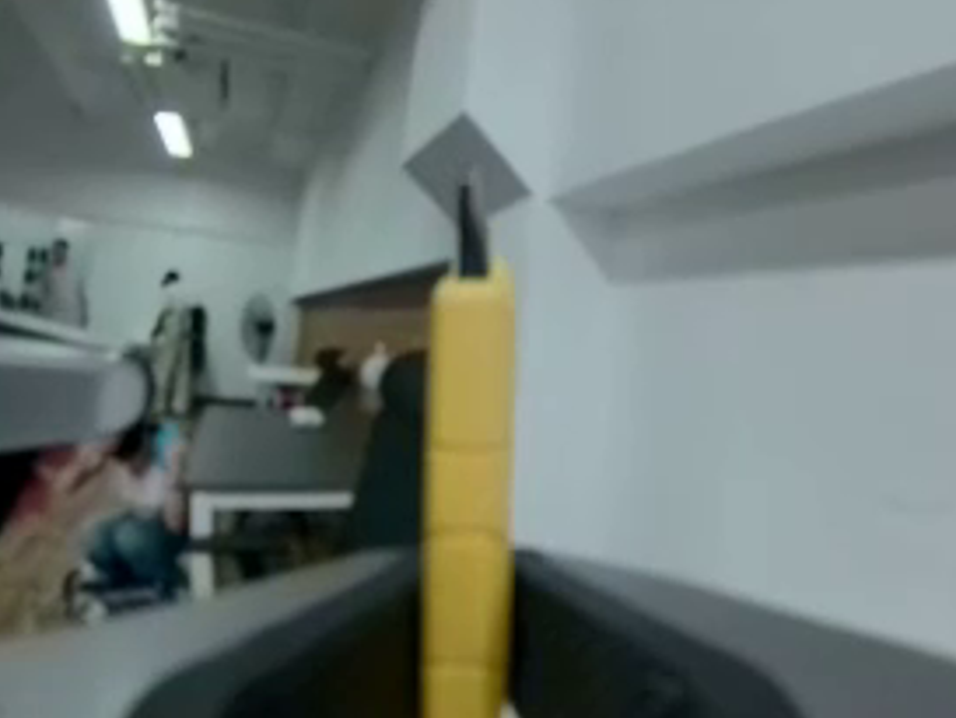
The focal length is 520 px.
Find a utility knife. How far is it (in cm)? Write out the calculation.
Position in the image: (467, 471)
Edge pixels: (426, 562), (514, 565)
Size in pixels = √((514 - 426)² + (565 - 562)²) = 88 px
Real size ≈ 1.7 cm
Distance from the camera = focal length × real size / size in pixels = 520 × 1.7 / 88 = 10.0 cm
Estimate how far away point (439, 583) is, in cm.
9.7
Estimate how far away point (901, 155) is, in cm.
50.9
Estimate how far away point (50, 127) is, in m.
5.080
